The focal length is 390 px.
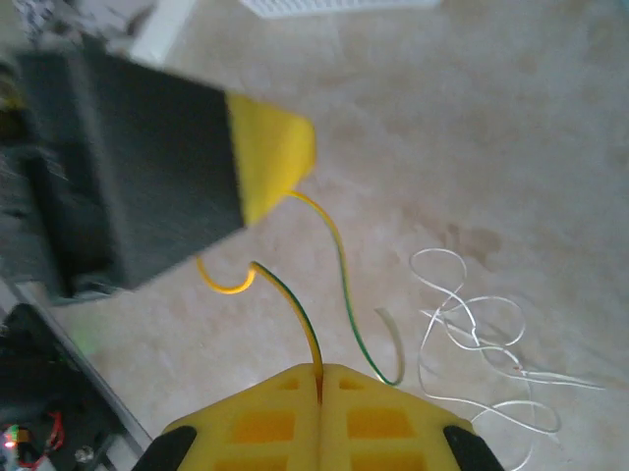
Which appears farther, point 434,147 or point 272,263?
point 272,263

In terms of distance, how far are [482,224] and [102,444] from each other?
1.191 feet

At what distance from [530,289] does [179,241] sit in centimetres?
23.9

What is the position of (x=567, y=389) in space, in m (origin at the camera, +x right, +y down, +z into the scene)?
(0.155, 0.092, 0.234)

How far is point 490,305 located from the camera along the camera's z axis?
0.858 feet

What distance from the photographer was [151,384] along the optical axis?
340mm

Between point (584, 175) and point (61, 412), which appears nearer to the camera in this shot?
point (584, 175)

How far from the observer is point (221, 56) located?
41.3 centimetres

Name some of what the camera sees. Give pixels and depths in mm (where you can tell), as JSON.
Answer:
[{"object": "table", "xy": [531, 118], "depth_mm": 283}, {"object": "yellow-green wire", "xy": [346, 285]}]

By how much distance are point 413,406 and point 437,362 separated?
0.212 metres

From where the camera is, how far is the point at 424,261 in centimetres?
28.4

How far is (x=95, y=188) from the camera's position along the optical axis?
0.093 m

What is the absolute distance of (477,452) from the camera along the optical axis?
0.186 feet

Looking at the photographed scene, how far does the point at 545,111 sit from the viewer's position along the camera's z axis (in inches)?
11.03

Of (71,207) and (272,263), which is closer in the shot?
(71,207)

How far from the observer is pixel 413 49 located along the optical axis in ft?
1.088

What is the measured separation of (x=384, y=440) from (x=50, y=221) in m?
0.093

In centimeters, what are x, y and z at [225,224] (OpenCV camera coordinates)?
(-2.4, -0.4, 10.2)
